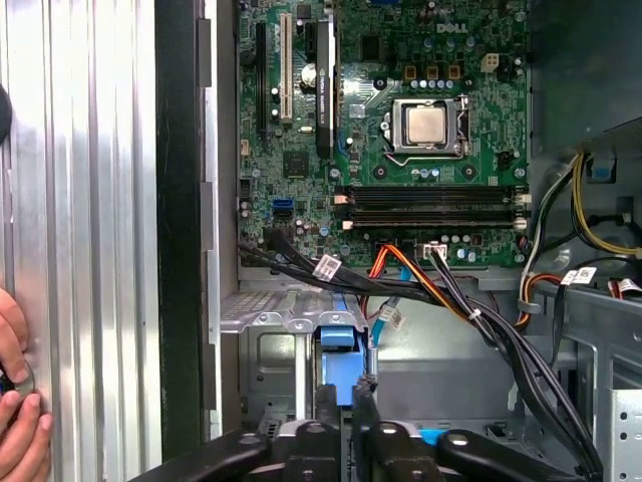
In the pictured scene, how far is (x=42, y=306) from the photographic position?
35.7cm

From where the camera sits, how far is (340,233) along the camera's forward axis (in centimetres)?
33.6

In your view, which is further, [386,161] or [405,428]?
[386,161]

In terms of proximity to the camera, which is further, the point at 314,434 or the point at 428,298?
the point at 428,298

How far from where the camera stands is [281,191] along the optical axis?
0.336m

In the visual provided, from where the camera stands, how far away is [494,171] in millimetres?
336

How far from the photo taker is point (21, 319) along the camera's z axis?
0.349 m

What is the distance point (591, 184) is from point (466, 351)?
184mm

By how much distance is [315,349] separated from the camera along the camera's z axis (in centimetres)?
20.5

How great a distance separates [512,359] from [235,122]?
27.7 cm

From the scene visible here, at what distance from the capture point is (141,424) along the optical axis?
1.177 ft

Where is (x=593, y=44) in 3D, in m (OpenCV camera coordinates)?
(0.183, -0.135, 0.264)

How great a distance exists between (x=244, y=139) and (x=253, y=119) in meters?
0.018

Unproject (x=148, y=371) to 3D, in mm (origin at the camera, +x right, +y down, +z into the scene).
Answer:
(-156, 114, 358)

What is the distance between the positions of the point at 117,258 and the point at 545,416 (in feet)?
1.153

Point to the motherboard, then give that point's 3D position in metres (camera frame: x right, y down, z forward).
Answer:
(401,121), at (0.068, -0.104, 0.332)

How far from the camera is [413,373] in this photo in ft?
1.175

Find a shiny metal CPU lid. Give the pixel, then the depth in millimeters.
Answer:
(426, 123), 331 millimeters

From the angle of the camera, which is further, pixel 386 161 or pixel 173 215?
pixel 386 161
